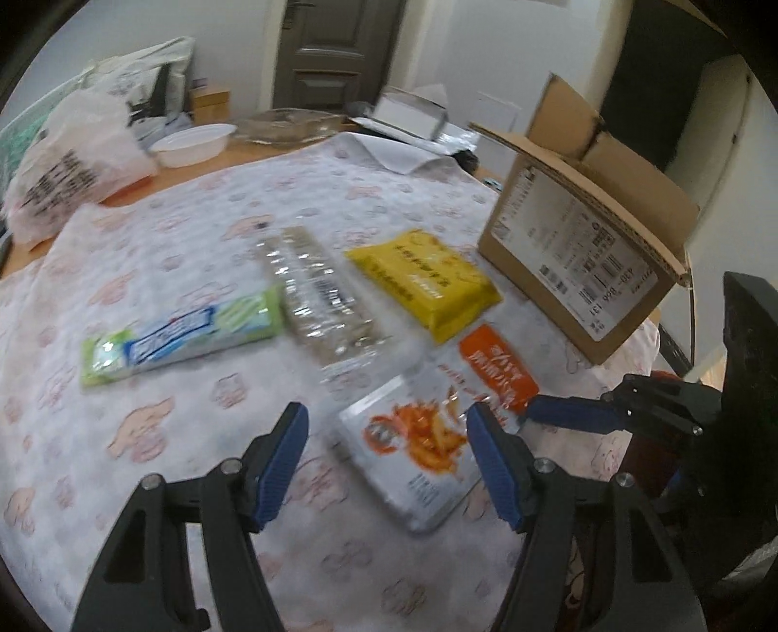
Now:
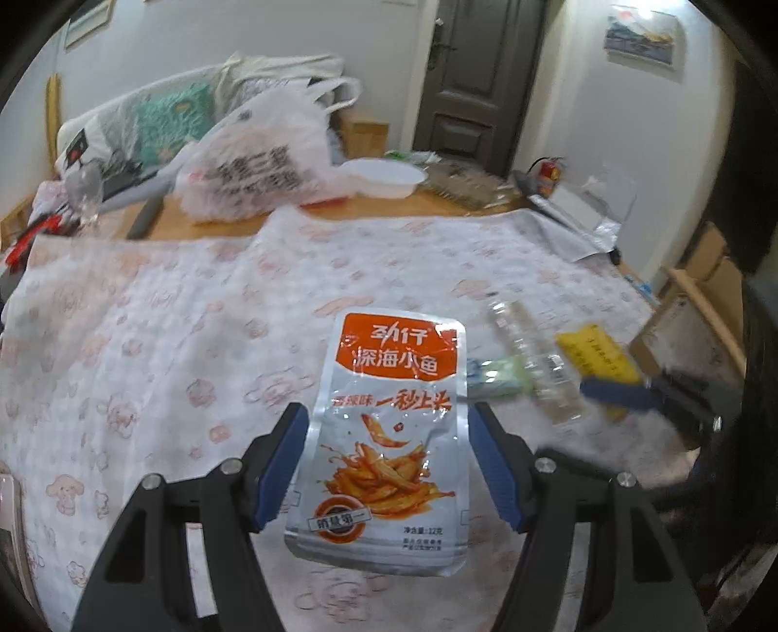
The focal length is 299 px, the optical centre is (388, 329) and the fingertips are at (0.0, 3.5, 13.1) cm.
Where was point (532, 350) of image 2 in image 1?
[300, 277]
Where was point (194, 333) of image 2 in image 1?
[5, 357]
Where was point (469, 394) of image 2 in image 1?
[192, 350]
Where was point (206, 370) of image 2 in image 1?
[11, 388]
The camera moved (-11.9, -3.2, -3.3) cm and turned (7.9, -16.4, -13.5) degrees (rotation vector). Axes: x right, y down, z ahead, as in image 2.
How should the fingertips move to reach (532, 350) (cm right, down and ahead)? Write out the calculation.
Same point in image 1: (300, 277)
Lens distortion: too large to triangulate
Depth ≈ 23.5 cm
Right of the camera ≈ 12.4 cm
Down from the camera ≈ 1.8 cm
Offset = (right, down, depth) − fingertips = (12.4, 1.8, 23.5) − (0.0, 3.5, 13.1) = (12.4, -1.7, 10.4) cm
Between the fingers? no
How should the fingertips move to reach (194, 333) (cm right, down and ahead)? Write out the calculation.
Same point in image 1: (5, 357)
Lens distortion: too large to triangulate
Depth ≈ 18.1 cm
Right of the camera ≈ -13.8 cm
Down from the camera ≈ 0.3 cm
Offset = (right, down, depth) − fingertips = (-13.8, 0.3, 18.1) − (0.0, 3.5, 13.1) = (-13.8, -3.2, 5.0) cm
Between the fingers? no
